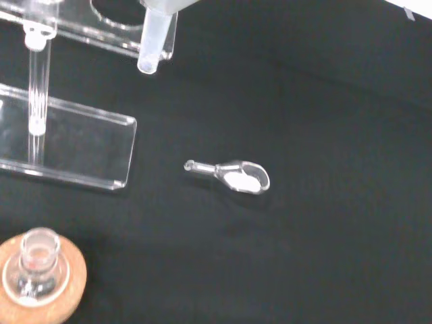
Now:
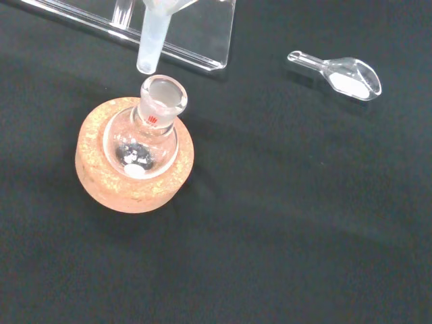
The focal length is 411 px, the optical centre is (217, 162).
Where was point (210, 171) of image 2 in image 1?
[110, 283]
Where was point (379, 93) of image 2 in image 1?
[267, 187]
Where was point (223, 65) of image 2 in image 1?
[123, 183]
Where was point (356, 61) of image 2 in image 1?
[243, 163]
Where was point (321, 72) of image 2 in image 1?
[215, 175]
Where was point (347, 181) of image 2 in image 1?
[241, 270]
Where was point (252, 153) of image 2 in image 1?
[151, 259]
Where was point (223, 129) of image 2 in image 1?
[124, 241]
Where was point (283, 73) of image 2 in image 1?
[182, 180]
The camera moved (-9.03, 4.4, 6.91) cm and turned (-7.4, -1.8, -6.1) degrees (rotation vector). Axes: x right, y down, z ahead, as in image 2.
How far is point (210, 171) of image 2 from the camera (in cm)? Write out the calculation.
In image 1: (110, 283)
Lens distortion: small
Without the rotation = (110, 283) rotated by (7.4, 1.8, 6.1) degrees = (117, 216)
Parallax in x = 117 - 210 = -93 px
Pixels from centre = 117 - 217 = -100 px
Depth = (focal length * move right - pixels from centre * move ahead) / parallax = (411 * (-9.03) - (-100) * 6.91) / (-93) = (-3711.33 - (-691)) / (-93) = -3020.33 / (-93) = 32.5 cm
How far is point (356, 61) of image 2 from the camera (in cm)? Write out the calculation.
In image 1: (243, 163)
Lens distortion: small
Without the rotation = (243, 163) rotated by (7.4, 1.8, 6.1) degrees = (259, 113)
Parallax in x = 259 - 356 = -97 px
Pixels from centre = 259 - 217 = 42 px
Depth = (focal length * move right - pixels from centre * move ahead) / parallax = (411 * (-9.03) - 42 * 6.91) / (-97) = (-3711.33 - 290.22) / (-97) = -4001.55 / (-97) = 41.3 cm
